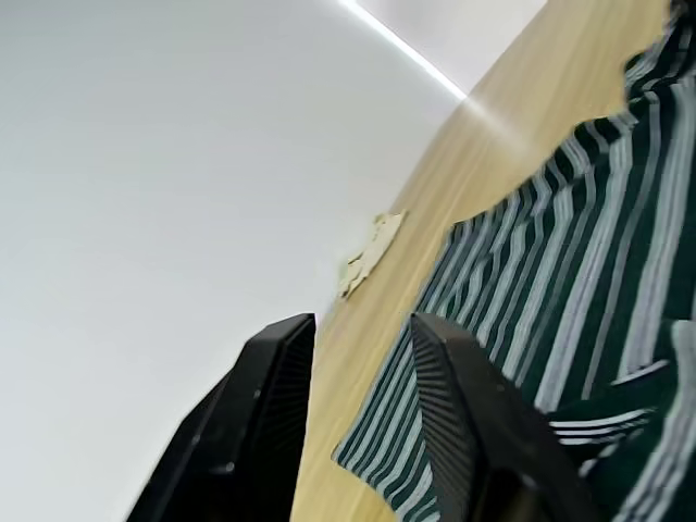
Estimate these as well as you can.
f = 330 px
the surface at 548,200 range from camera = 26.2 cm
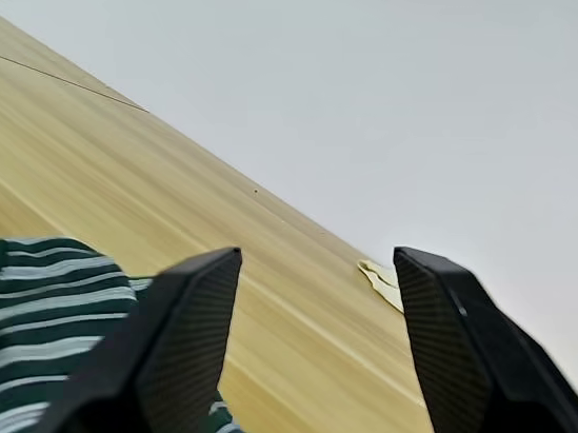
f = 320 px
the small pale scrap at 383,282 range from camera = 55.0 cm
